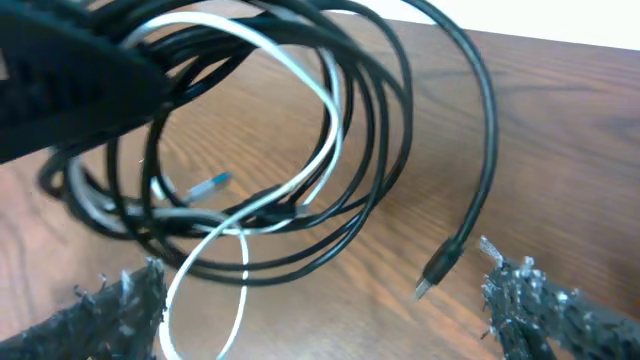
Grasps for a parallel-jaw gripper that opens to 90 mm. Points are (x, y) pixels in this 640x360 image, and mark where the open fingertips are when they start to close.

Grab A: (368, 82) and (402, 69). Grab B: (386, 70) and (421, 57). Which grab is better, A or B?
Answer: B

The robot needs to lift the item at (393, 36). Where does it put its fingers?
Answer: [[389, 64], [414, 55]]

